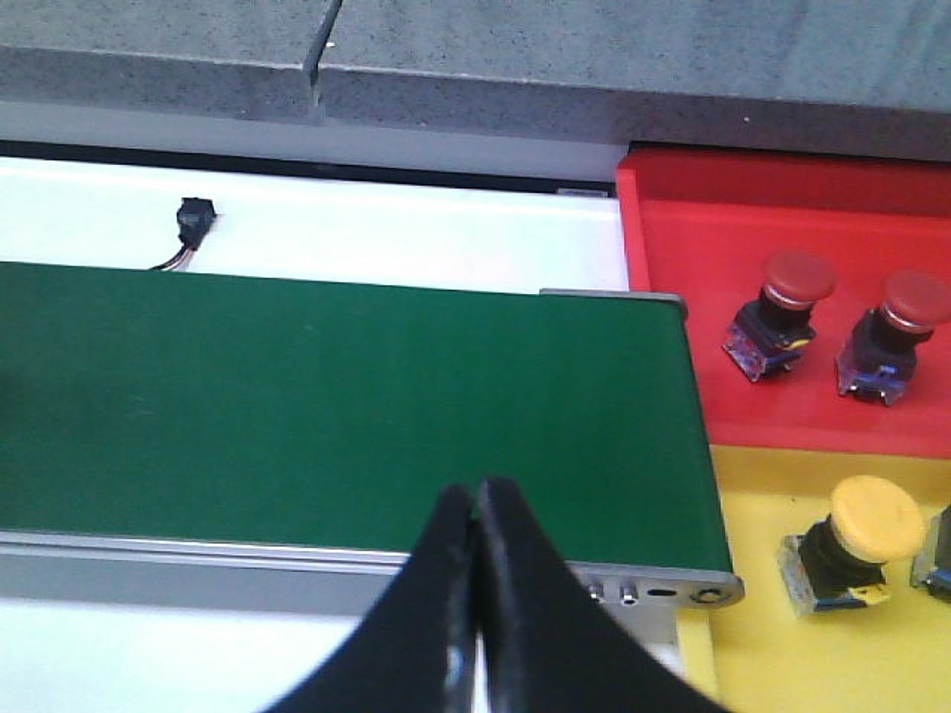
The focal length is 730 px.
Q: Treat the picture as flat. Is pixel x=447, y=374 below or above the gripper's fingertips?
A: In the picture, pixel x=447, y=374 is above the gripper's fingertips.
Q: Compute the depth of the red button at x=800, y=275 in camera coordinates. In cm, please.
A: Roughly 39.4 centimeters from the viewpoint.
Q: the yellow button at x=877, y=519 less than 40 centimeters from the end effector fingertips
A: Yes
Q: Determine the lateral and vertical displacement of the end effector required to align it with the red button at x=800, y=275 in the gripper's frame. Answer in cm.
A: In the gripper's own frame, pointing the fingers straight at the red button at x=800, y=275 calls for a shift of 17.1 centimeters to the right and 3.5 centimeters down.
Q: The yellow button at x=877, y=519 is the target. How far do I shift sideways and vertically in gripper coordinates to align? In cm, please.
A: The gripper should go 16.2 centimeters to the right and 10.4 centimeters down.
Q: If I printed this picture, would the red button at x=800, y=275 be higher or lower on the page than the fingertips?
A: The red button at x=800, y=275 is higher in the picture.
